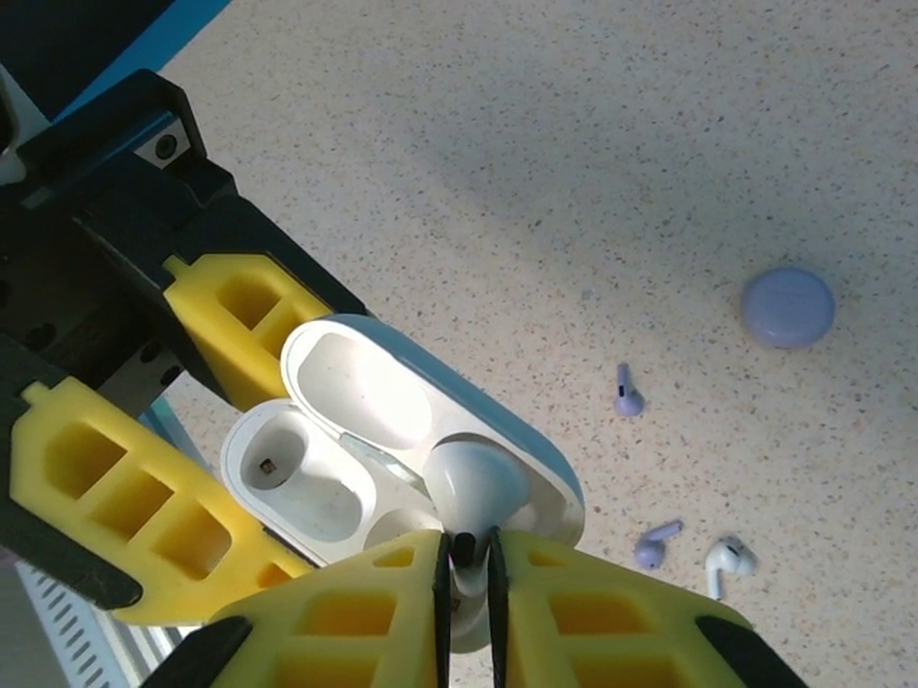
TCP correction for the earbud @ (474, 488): 0.1 cm to the right, 0.9 cm up
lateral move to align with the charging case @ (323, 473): 2.8 cm to the left
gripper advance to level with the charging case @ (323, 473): 1.8 cm
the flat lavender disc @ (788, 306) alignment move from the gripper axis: 18.7 cm to the right, 4.8 cm down
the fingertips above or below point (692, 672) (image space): above
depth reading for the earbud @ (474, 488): 9.5 cm
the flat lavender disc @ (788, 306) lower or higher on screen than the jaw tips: higher
